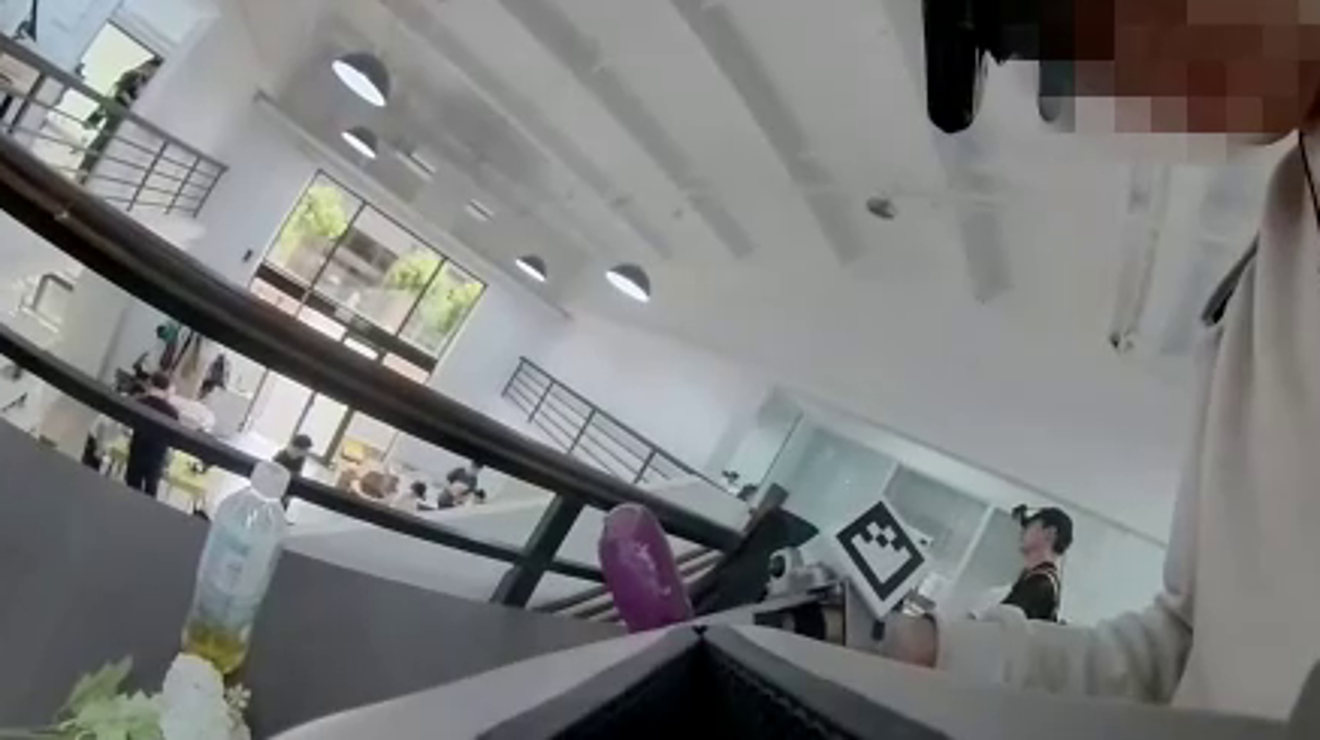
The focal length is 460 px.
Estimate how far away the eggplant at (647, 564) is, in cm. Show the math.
True size ≈ 4.5 cm
Edge pixels: (604, 580), (672, 556)
Apparent size = sqrt((672 - 604)^2 + (580 - 556)^2) = 72 px
Distance = focal length * true size / apparent size = 460 * 4.5 / 72 = 28.8 cm
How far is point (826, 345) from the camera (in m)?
4.550
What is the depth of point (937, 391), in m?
3.679
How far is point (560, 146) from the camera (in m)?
4.837
